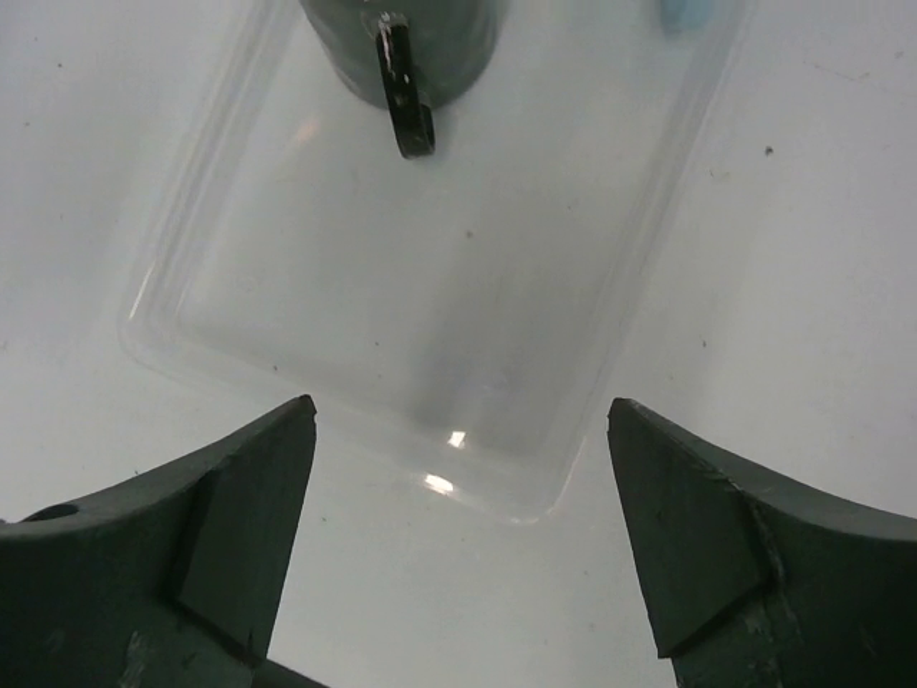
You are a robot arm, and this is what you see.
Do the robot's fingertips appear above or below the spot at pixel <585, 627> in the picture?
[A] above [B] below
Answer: [A] above
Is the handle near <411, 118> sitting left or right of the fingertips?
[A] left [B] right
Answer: [A] left
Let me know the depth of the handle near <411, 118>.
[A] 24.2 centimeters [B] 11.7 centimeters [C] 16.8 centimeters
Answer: [A] 24.2 centimeters
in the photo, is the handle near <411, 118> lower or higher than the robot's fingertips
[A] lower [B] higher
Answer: [B] higher
